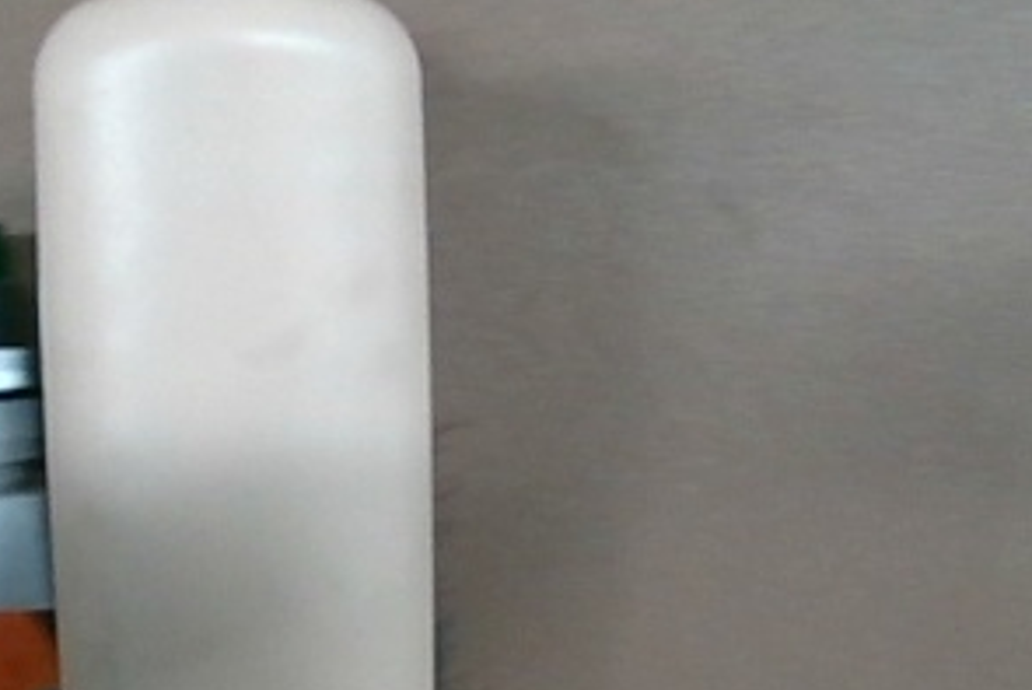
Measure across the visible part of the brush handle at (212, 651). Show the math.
Real size ≈ 3.7 cm
Edge pixels: (65, 656), (432, 645)
Apparent size = √((432 - 65)² + (656 - 645)²) = 367 px
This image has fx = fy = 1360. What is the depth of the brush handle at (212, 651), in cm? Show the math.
Distance = focal length × real size / apparent size = 1360 × 3.7 / 367 = 13.7 cm
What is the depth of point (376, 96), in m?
0.129
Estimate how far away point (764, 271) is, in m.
0.181
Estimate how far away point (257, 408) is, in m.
0.128
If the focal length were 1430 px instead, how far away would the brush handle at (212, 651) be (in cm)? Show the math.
Distance = focal length × real size / apparent size = 1430 × 3.7 / 367 = 14.4 cm
